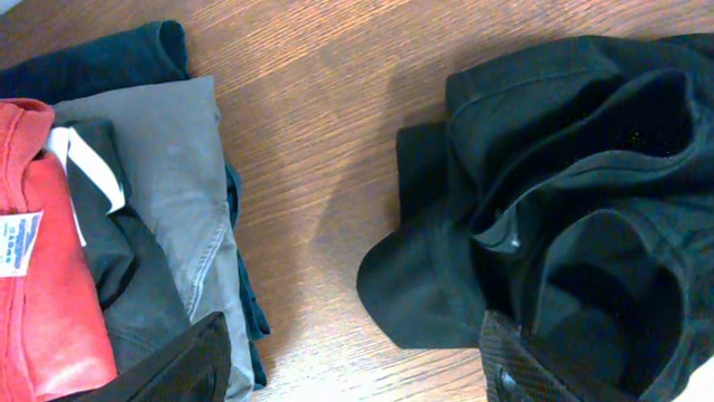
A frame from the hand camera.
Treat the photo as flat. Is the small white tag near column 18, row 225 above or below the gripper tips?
above
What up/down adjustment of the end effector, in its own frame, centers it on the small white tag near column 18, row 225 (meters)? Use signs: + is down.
+0.026
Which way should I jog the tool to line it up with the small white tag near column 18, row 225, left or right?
left
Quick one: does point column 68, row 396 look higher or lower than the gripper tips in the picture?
lower
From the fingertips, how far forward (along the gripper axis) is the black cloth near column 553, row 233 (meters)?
0.093
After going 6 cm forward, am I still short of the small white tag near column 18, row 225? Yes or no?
yes
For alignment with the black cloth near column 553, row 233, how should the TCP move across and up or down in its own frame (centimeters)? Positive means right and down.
[+10.4, +2.7]
